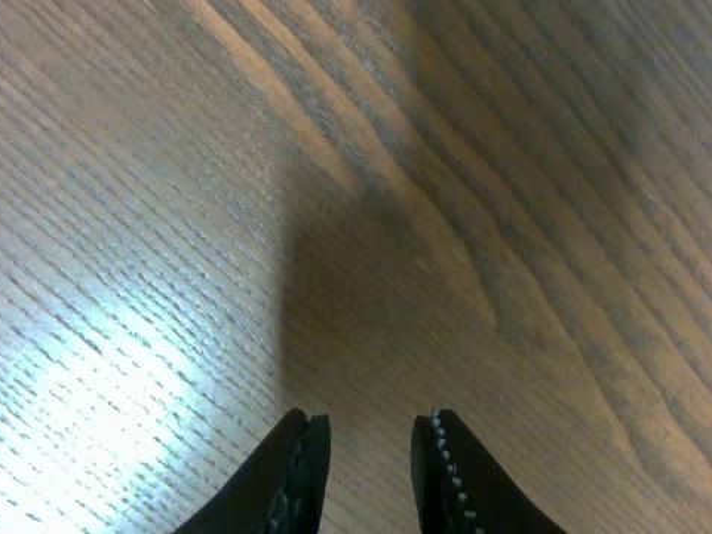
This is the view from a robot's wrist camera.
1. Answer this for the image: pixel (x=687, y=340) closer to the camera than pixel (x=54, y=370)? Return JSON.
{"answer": false}
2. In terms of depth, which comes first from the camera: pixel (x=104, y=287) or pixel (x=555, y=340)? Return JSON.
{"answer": "pixel (x=104, y=287)"}
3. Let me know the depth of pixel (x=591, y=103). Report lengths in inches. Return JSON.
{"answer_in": 6.0}
